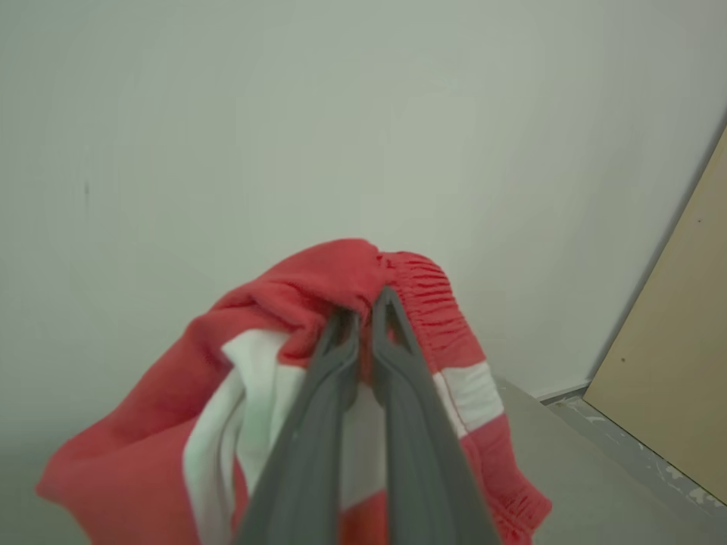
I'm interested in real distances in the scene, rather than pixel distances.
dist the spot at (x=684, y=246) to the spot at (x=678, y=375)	35.8 cm
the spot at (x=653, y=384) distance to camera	103.4 cm
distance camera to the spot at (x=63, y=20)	33.8 cm
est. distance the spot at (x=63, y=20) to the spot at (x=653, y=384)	144.6 cm
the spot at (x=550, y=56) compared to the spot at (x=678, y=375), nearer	the spot at (x=550, y=56)
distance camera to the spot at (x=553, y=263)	89.8 cm
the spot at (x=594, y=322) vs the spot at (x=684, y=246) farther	the spot at (x=594, y=322)
